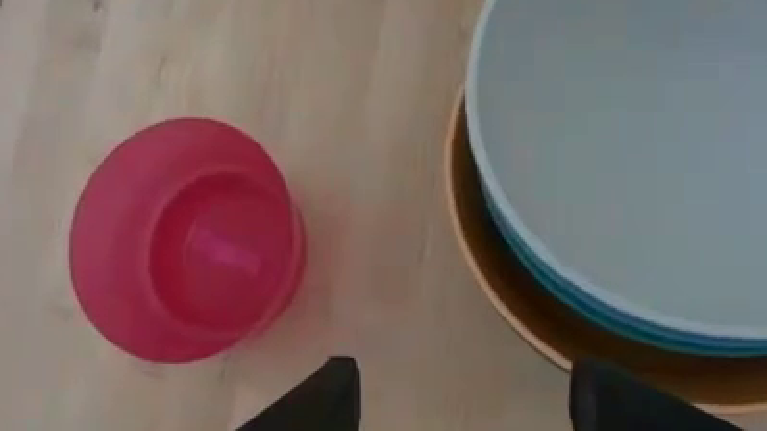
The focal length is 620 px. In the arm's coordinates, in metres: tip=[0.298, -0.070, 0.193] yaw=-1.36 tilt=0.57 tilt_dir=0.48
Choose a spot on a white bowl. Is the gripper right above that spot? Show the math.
White bowl: at (741, 120)
Where the gripper would land: (506, 396)
Offset right in the image ≈ 0.078 m
Offset up in the image ≈ 0.083 m
Image right, in the arm's axes = (cos(yaw), sin(yaw)) = (cos(-1.36), sin(-1.36)) = (0.209, -0.978)
Image up, in the arm's axes = (-sin(yaw), cos(yaw)) = (0.978, 0.209)
Move = offset right × image right + offset up × image up = 0.078 × (0.209, -0.978) + 0.083 × (0.978, 0.209) = (0.097, -0.059) m
Goal = tip + move = (0.298, -0.070) + (0.097, -0.059) = (0.395, -0.129) m
Length of the move = √(0.097² + (-0.059)²) = 0.114 m
Lined up (within 0.02 m)? 0.114 ≥ 0.02, so no
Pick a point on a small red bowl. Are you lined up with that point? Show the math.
Small red bowl: at (187, 241)
Where the gripper would land: (506, 396)
Offset right in the image ≈ -0.170 m
Offset up in the image ≈ 0.083 m
Image right, in the arm's axes = (cos(yaw), sin(yaw)) = (cos(-1.36), sin(-1.36)) = (0.209, -0.978)
Image up, in the arm's axes = (-sin(yaw), cos(yaw)) = (0.978, 0.209)
Move = offset right × image right + offset up × image up = -0.170 × (0.209, -0.978) + 0.083 × (0.978, 0.209) = (0.046, 0.184) m
Goal = tip + move = (0.298, -0.070) + (0.046, 0.184) = (0.344, 0.114) m
Length of the move = √(0.046² + 0.184²) = 0.190 m
Lined up (within 0.02 m)? 0.190 ≥ 0.02, so no
